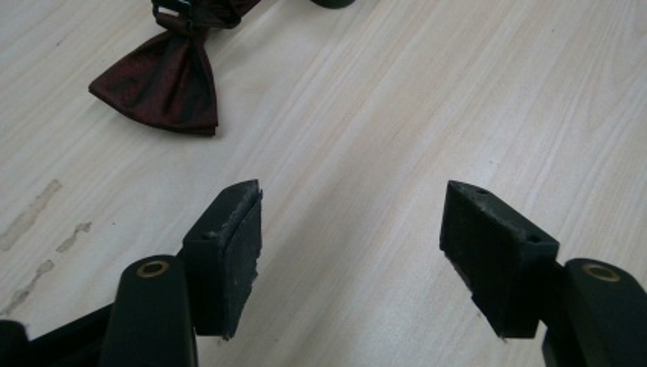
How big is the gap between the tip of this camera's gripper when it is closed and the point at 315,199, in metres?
0.060

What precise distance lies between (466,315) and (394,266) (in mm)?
43

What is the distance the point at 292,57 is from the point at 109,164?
113 millimetres

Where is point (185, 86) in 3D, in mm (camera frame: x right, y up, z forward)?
(-70, 49, 169)

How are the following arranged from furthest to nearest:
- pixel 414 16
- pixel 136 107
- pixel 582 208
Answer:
pixel 414 16, pixel 582 208, pixel 136 107

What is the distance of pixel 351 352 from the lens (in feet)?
0.511

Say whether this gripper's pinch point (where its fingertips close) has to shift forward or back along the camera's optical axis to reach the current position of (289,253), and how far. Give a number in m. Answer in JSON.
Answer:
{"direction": "forward", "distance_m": 0.051}

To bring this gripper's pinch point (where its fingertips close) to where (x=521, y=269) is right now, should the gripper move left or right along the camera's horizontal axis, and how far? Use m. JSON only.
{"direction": "right", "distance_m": 0.031}

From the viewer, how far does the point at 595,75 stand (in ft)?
0.662

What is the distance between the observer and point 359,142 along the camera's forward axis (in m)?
0.180

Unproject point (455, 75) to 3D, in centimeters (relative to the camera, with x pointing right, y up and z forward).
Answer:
(7.9, 6.3, 19.4)

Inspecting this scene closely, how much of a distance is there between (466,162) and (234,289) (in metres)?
0.150

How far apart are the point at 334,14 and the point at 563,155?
156mm

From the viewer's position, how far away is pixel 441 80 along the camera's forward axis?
0.193 meters

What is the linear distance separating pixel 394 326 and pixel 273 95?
0.135 metres

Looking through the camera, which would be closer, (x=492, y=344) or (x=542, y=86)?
(x=492, y=344)

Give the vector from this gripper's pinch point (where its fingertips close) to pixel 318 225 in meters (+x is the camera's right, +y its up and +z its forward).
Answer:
(-0.013, -0.015, 0.056)

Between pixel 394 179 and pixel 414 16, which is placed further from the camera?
pixel 414 16

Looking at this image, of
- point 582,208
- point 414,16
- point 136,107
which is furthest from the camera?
point 414,16

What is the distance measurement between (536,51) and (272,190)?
0.598 feet

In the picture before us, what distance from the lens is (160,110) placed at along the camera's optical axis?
16.1 cm

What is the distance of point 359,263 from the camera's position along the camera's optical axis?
16.5 centimetres

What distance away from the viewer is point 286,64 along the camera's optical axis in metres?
0.187

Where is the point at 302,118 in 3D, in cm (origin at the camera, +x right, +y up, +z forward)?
(-1.0, 3.5, 18.0)

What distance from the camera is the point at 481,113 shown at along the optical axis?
190 millimetres

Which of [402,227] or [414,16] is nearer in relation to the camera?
[402,227]

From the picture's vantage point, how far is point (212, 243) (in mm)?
69
